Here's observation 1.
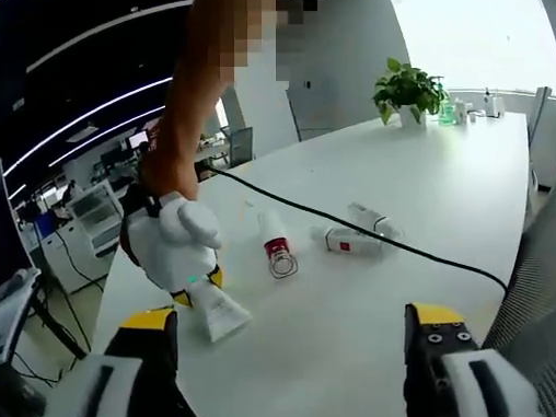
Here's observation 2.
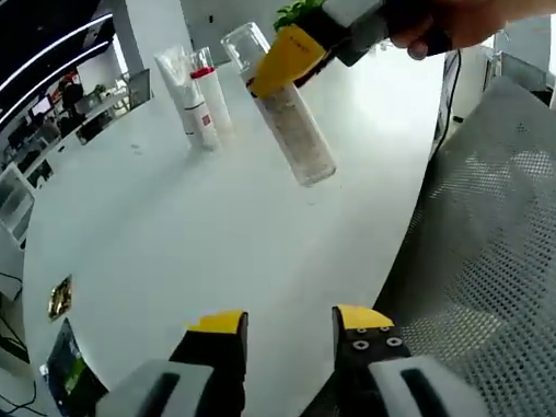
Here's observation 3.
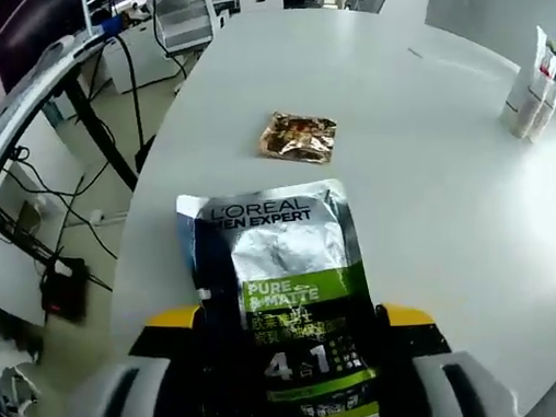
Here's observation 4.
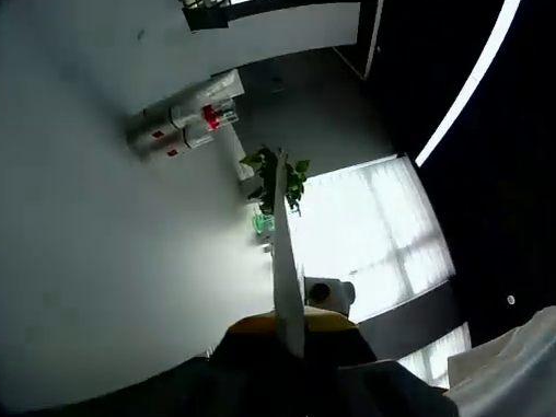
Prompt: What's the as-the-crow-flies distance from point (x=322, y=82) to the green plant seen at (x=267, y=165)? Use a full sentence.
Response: distance from point (x=322, y=82) to the green plant seen at (x=267, y=165) is roughly 2.652 meters

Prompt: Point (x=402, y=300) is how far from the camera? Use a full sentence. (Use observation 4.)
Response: Point (x=402, y=300) sits 2.184 meters from the camera.

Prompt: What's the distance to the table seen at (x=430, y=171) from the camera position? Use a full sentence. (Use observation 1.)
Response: Looking through the camera, the table seen at (x=430, y=171) is about 0.479 meters away.

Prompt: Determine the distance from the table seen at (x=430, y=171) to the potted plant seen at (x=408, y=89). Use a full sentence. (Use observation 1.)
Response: distance from the table seen at (x=430, y=171) to the potted plant seen at (x=408, y=89) is roughly 0.594 meters

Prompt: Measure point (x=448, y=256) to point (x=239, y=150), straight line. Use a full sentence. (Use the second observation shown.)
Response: As the crow flies, point (x=448, y=256) to point (x=239, y=150) is 0.309 meters.

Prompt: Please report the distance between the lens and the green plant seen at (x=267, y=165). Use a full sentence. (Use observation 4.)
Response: The green plant seen at (x=267, y=165) is at a depth of 1.135 meters.

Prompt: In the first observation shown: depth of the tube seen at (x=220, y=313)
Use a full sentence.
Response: Along the camera's viewing axis, the tube seen at (x=220, y=313) is 0.264 meters out.

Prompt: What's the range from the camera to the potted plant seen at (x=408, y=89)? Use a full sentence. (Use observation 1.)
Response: The potted plant seen at (x=408, y=89) sits 0.815 meters from the camera.

